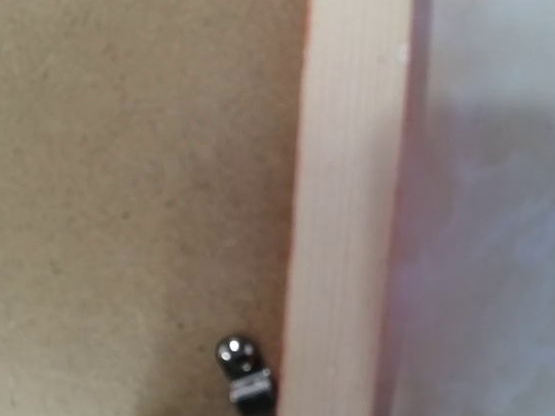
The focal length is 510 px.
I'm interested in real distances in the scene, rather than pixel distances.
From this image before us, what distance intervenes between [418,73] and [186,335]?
0.209 ft

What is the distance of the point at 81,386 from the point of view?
0.307 feet

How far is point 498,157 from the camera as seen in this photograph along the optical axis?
0.089m

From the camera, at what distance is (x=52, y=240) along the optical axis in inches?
3.59

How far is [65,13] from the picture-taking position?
0.086 m

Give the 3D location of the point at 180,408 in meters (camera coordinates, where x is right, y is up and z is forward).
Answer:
(-0.018, -0.038, 0.091)

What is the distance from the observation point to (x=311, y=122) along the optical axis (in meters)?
0.074

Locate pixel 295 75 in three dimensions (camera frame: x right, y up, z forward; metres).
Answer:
(0.003, 0.022, 0.082)

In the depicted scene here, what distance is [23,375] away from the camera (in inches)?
3.76

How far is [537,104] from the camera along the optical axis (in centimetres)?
8.7

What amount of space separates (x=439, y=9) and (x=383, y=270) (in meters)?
0.050

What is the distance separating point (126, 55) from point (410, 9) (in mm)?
49

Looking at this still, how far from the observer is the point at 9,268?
9.3cm

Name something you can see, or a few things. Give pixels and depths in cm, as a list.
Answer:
- clip (242, 373): 8.7 cm

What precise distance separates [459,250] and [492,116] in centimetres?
2.5
